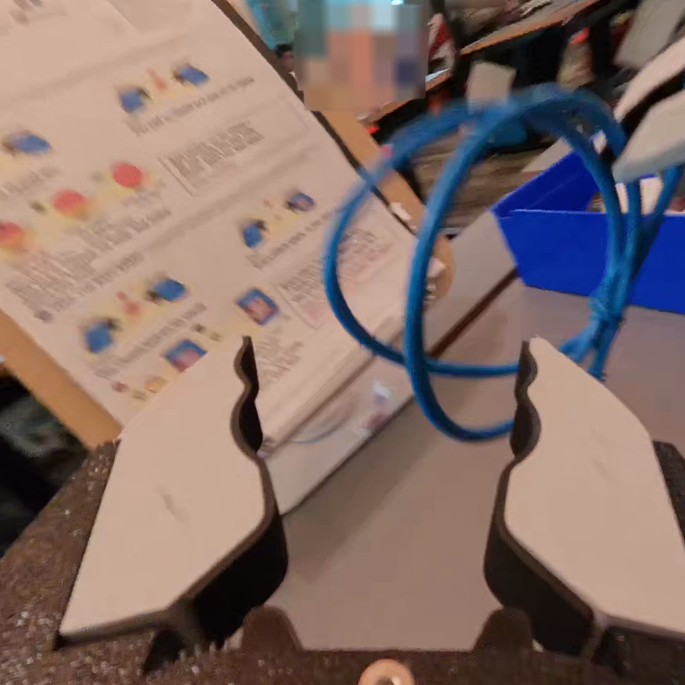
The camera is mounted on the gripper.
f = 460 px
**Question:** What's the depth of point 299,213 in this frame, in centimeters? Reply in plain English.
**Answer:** Point 299,213 is at a depth of 39.4 cm.

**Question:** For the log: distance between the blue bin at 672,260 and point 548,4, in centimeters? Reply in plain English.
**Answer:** A straight line from the blue bin at 672,260 to point 548,4 would be 361.7 cm long.

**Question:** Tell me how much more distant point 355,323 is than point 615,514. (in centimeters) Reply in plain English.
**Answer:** Compared with point 615,514, point 355,323 is farther from the lens by 10.2 cm.

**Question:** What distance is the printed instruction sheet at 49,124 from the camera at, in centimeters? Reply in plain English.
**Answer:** Measured from the camera, the printed instruction sheet at 49,124 is 34.9 cm away.

